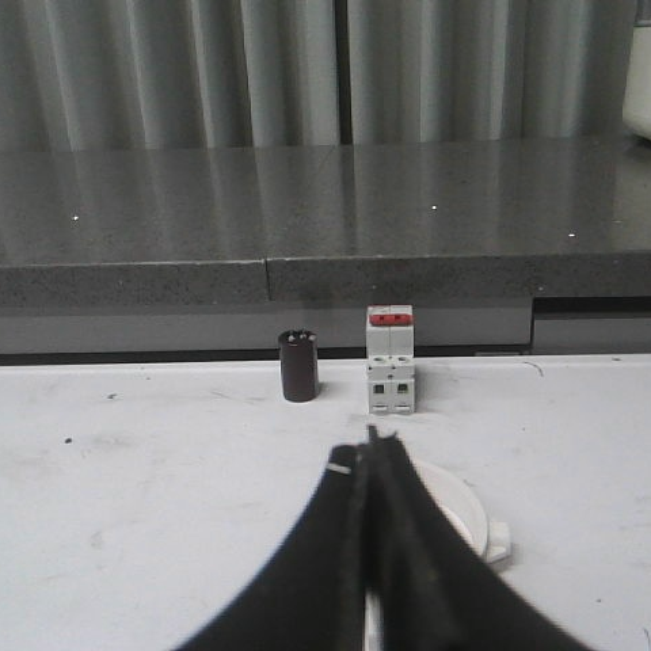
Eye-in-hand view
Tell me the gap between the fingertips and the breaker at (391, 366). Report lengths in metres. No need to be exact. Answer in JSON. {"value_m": 0.38}
